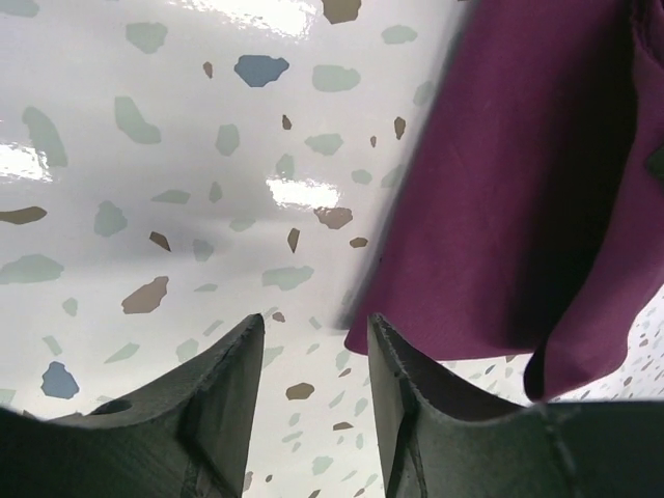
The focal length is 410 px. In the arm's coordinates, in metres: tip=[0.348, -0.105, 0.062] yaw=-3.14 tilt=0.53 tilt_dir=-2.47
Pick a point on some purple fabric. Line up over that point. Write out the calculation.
Purple fabric: at (524, 246)
Going straight down, the gripper lands at: (274, 255)
Offset right in the picture ≈ 0.132 m
Offset up in the picture ≈ -0.009 m (measured parallel to the ground, though from here the point appears above the landing spot)
Picture right, in the arm's axes = (cos(yaw), sin(yaw)) = (cos(-3.14), sin(-3.14)) = (-1.000, -0.002)
Picture up, in the arm's axes = (-sin(yaw), cos(yaw)) = (0.002, -1.000)
Move = offset right × picture right + offset up × picture up = 0.132 × (-1.000, -0.002) + (-0.009) × (0.002, -1.000) = (-0.132, 0.009) m
Goal = tip + move = (0.348, -0.105) + (-0.132, 0.009) = (0.216, -0.096) m
Length of the move = √((-0.132)² + 0.009²) = 0.132 m
Lined up already (within 0.02 m)? 0.132 ≥ 0.02, so no
